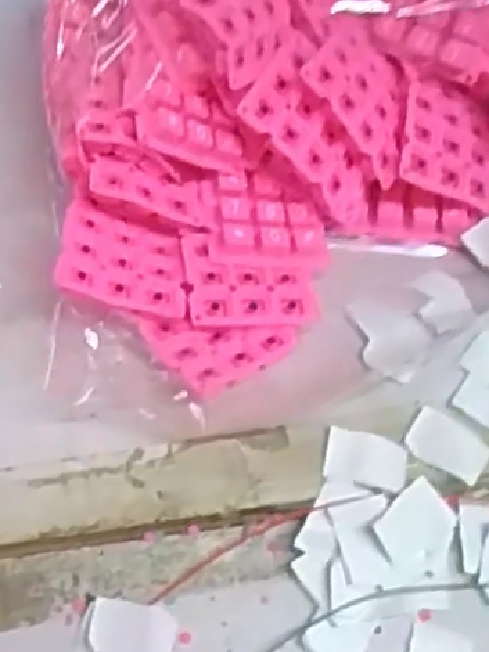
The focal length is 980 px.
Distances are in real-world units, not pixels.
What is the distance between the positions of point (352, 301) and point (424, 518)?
93 millimetres

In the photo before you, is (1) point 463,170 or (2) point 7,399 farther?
(1) point 463,170

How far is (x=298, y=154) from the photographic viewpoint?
38.1 cm

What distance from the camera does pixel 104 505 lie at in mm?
345

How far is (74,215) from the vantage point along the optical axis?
38.0 cm

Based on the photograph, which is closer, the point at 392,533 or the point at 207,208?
the point at 392,533

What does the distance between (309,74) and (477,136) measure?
0.086 m

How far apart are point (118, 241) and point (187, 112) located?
0.186ft

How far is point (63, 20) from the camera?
408 millimetres

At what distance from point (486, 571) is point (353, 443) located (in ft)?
0.209

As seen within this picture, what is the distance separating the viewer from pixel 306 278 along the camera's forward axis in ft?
1.279

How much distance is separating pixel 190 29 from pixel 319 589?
212mm

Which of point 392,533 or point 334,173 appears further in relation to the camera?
point 334,173

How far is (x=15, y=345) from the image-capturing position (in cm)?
38.0

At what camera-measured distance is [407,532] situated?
346 millimetres

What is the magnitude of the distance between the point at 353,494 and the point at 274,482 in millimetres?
28

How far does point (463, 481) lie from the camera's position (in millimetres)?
358

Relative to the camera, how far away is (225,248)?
0.384 m

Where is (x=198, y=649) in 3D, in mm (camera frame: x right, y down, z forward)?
(-16, 111, 332)

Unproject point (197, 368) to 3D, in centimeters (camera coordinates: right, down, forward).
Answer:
(-1.8, 1.6, 36.1)

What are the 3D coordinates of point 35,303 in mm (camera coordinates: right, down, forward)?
(-84, -9, 387)
